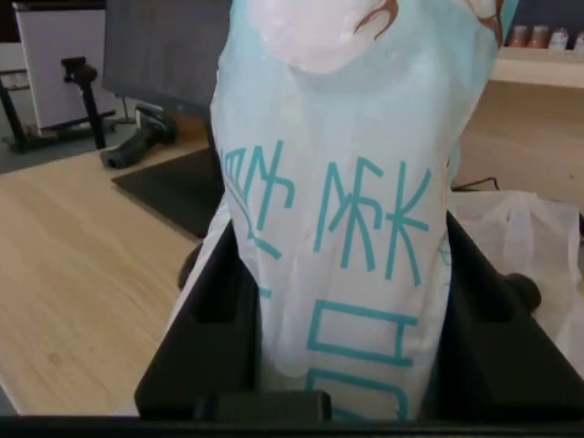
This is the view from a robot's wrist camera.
the point at <185, 374> depth (from camera) = 0.068 m
camera-to-point at <125, 168> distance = 0.610 m
the point at <54, 86> vs the point at <152, 282> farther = The point at <54, 86>
sensor-to-point at <291, 145> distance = 0.076 m
the point at <116, 302> z distance from camera = 0.355 m
